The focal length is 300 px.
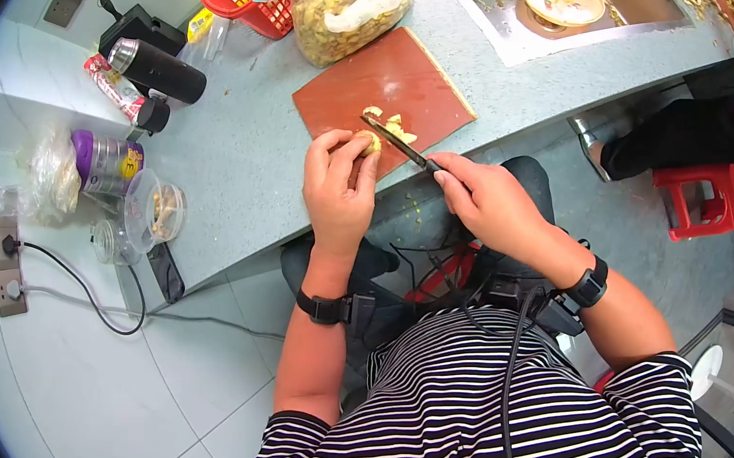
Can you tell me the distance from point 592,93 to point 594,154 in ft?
2.81

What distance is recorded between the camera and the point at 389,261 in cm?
107.7

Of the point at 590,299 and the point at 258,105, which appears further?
the point at 258,105

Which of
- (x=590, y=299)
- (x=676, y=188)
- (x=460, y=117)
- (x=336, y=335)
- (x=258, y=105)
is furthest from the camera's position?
(x=676, y=188)

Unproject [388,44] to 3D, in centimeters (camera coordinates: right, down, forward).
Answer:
(2.5, -26.8, 36.9)

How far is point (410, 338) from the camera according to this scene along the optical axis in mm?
431

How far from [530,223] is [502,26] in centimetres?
59.1

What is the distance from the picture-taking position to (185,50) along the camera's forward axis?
46.4 centimetres

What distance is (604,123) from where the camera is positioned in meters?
0.91

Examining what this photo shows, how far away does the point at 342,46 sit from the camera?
349 millimetres

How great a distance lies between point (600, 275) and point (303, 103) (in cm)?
44.9

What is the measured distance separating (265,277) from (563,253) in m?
0.92

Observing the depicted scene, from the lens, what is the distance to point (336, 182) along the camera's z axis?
317 mm

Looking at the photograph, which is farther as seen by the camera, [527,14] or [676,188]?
[676,188]

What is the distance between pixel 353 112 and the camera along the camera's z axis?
1.260ft

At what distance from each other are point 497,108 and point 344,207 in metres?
0.24

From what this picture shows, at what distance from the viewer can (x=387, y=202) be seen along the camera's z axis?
115.6cm

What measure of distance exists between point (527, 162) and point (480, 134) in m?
0.29

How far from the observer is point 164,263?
66.0 cm

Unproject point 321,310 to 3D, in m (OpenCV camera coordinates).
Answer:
(-0.060, 0.105, 0.371)

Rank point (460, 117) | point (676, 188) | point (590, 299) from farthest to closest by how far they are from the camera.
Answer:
point (676, 188) → point (460, 117) → point (590, 299)

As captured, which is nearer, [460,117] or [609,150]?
[460,117]

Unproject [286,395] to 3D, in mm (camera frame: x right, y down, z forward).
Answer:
(-119, 231, 357)
